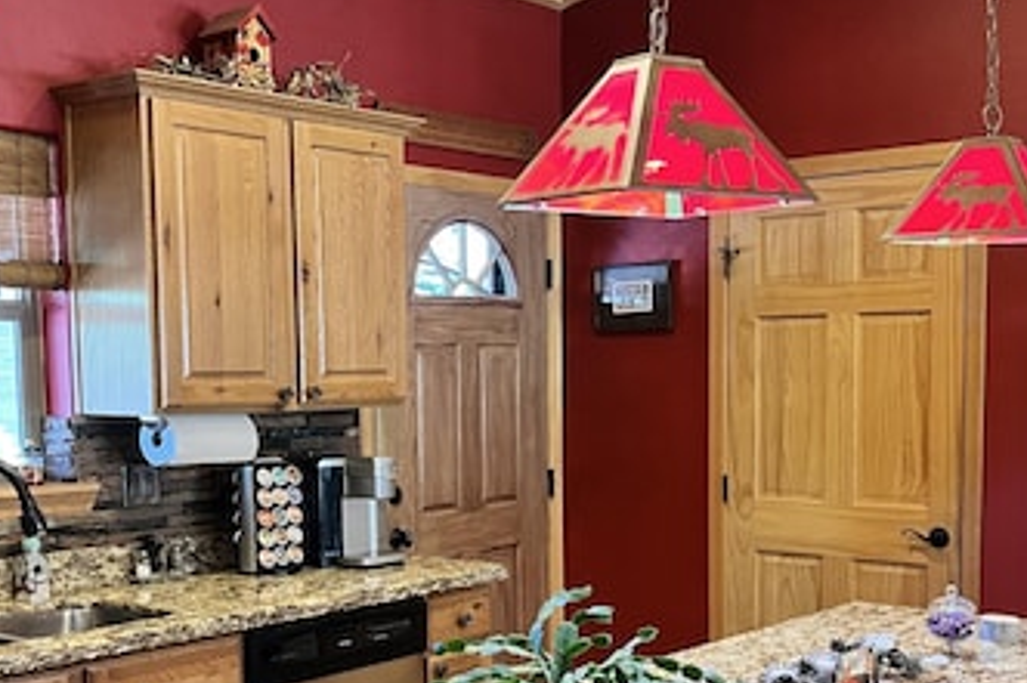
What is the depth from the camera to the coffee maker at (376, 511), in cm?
451.6
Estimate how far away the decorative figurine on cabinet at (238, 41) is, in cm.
412.1
